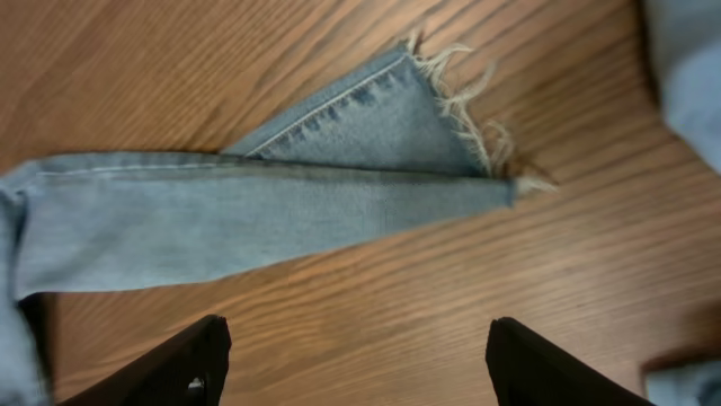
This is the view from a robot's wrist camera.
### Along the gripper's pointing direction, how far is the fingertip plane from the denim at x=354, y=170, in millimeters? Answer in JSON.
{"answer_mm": 140}

